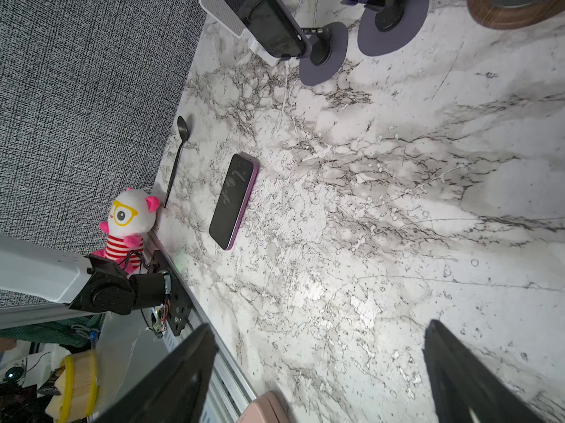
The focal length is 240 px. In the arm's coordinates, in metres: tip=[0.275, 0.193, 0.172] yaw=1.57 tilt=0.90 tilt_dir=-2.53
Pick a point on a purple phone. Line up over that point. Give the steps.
Purple phone: pixel (243, 168)
Going straight down, the gripper lands at: (411, 294)
Offset right in the picture: about -0.243 m
Offset up in the picture: about 0.168 m
Picture right, in the arm's axes = (cos(yaw), sin(yaw)) = (cos(1.57), sin(1.57)) = (0.001, 1.000)
Picture up, in the arm's axes = (-sin(yaw), cos(yaw)) = (-1.000, 0.001)
Move = offset right * picture right + offset up * picture up = -0.243 * (0.001, 1.000) + 0.168 * (-1.000, 0.001) = (-0.168, -0.243) m
New position = tip + move = (0.275, 0.193) + (-0.168, -0.243) = (0.107, -0.050) m
Length of the move = sqrt((-0.168)^2 + (-0.243)^2) = 0.295 m
Lined up before the move (within 0.02 m)? 0.295 >= 0.02, so no
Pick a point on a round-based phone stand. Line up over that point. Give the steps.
Round-based phone stand: pixel (389, 27)
Going straight down, the gripper lands at: (411, 294)
Offset right in the picture: about 0.005 m (measured in the arm's xy plane; from this camera angle, the point appears left of the landing spot)
Offset up in the picture: about 0.272 m
Picture right, in the arm's axes = (cos(yaw), sin(yaw)) = (cos(1.57), sin(1.57)) = (0.001, 1.000)
Picture up, in the arm's axes = (-sin(yaw), cos(yaw)) = (-1.000, 0.001)
Move = offset right * picture right + offset up * picture up = 0.005 * (0.001, 1.000) + 0.272 * (-1.000, 0.001) = (-0.272, 0.005) m
New position = tip + move = (0.275, 0.193) + (-0.272, 0.005) = (0.003, 0.198) m
Length of the move = sqrt((-0.272)^2 + 0.005^2) = 0.272 m
Lined up before the move (within 0.02 m)? 0.272 >= 0.02, so no
